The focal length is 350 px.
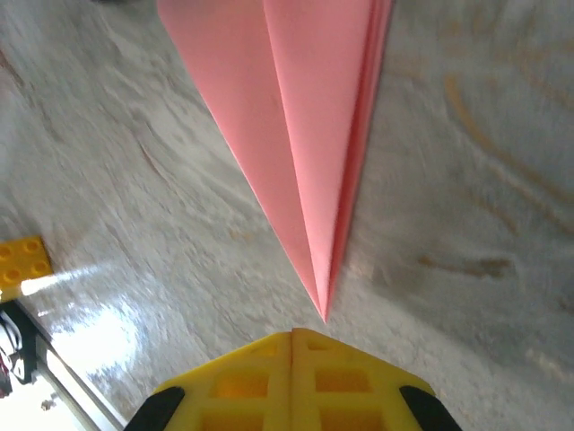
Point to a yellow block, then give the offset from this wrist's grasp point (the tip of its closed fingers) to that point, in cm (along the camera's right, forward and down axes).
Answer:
(22, 260), offset (-18.3, 14.5, -0.5)

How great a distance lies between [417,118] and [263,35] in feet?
0.19

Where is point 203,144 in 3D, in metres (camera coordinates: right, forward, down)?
(-0.034, 0.142, -0.029)

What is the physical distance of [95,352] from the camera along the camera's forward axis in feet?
0.78

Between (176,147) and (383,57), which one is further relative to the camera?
(176,147)

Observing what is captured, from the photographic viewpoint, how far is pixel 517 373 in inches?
3.65

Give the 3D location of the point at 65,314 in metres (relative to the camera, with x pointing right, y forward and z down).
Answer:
(-0.163, 0.255, 0.073)

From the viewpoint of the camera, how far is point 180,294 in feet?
0.56

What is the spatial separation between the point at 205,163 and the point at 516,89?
0.352ft

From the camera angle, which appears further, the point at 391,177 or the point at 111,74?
the point at 111,74

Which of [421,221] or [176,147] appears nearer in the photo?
[421,221]

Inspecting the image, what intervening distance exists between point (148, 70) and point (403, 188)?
0.12 metres

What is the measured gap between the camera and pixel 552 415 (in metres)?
0.09

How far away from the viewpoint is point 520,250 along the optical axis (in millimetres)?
87

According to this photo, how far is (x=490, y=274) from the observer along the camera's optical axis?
9.2cm

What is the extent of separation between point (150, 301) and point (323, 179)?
0.13 m

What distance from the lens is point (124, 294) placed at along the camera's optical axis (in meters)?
0.20

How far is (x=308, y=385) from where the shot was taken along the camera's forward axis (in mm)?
64
